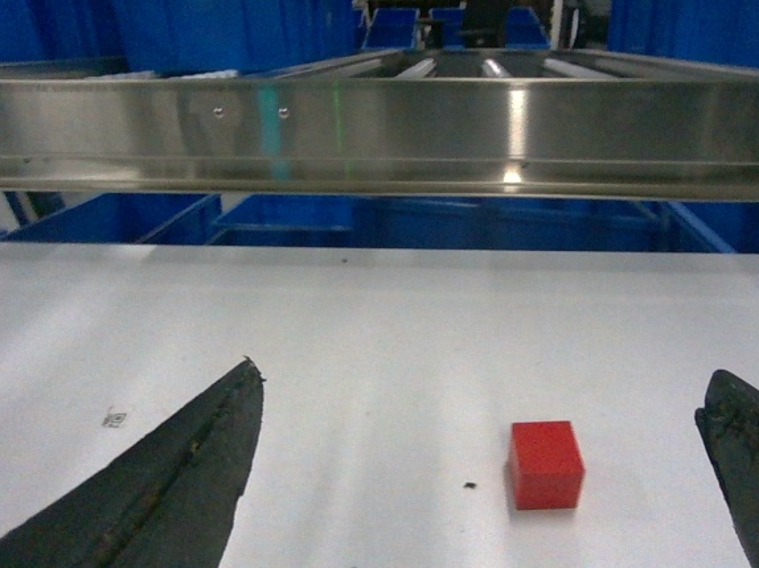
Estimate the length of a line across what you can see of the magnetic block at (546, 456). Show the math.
Real size: about 4.8 cm
Edges: (545, 422), (548, 509)
Size in pixels = sqrt((548 - 545)^2 + (509 - 422)^2) = 87 px
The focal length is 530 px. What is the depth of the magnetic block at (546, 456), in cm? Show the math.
Depth = focal length * real size / size in pixels = 530 * 4.8 / 87 = 29.2 cm
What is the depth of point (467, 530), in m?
0.293
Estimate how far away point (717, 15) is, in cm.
84.1
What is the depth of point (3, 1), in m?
0.800
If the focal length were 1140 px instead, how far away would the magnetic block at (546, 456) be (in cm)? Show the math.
Depth = focal length * real size / size in pixels = 1140 * 4.8 / 87 = 62.9 cm
